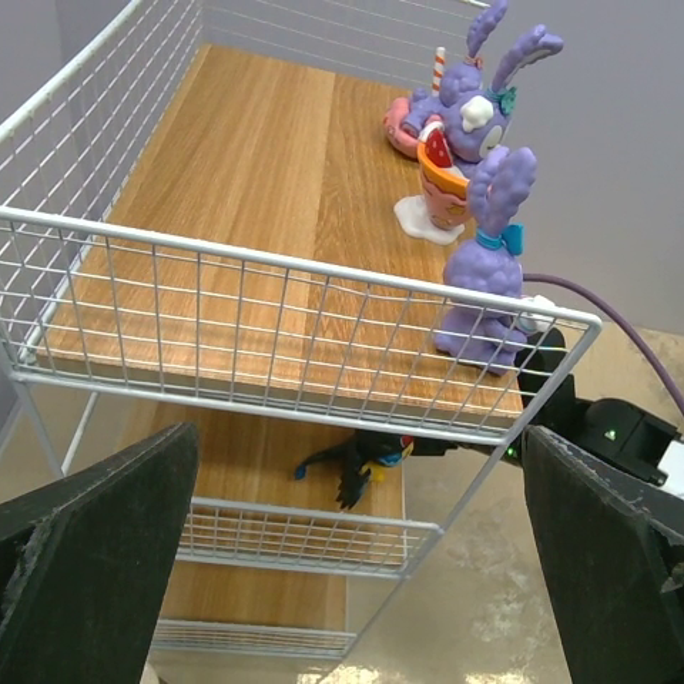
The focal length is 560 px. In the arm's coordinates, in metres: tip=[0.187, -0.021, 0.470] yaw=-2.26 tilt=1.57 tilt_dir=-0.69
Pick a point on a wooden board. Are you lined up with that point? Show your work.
Wooden board: pixel (270, 157)
Spot straight below the gripper: (326, 516)
Offset right in the image ~ -0.046 m
Offset up in the image ~ 0.210 m
Image right, in the arm's axes = (cos(yaw), sin(yaw)) = (cos(-2.26), sin(-2.26)) = (-0.636, -0.772)
Image up, in the arm's axes = (-sin(yaw), cos(yaw)) = (0.772, -0.636)
Move = offset right * image right + offset up * image up = -0.046 * (-0.636, -0.772) + 0.210 * (0.772, -0.636) = (0.191, -0.098) m
Goal = tip + move = (0.187, -0.021) + (0.191, -0.098) = (0.378, -0.119) m
Length of the move = sqrt(0.191**2 + (-0.098)**2) = 0.215 m
Lined up (within 0.02 m)? 0.215 >= 0.02, so no
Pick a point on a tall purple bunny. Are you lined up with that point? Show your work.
Tall purple bunny: pixel (475, 121)
Spot straight below the gripper: (326, 516)
Offset right in the image ~ 0.044 m
Offset up in the image ~ 0.157 m
Image right, in the arm's axes = (cos(yaw), sin(yaw)) = (cos(-2.26), sin(-2.26)) = (-0.636, -0.772)
Image up, in the arm's axes = (-sin(yaw), cos(yaw)) = (0.772, -0.636)
Move = offset right * image right + offset up * image up = 0.044 * (-0.636, -0.772) + 0.157 * (0.772, -0.636) = (0.093, -0.134) m
Goal = tip + move = (0.187, -0.021) + (0.093, -0.134) = (0.280, -0.155) m
Length of the move = sqrt(0.093**2 + (-0.134)**2) = 0.163 m
Lined up (within 0.02 m)? 0.163 >= 0.02, so no
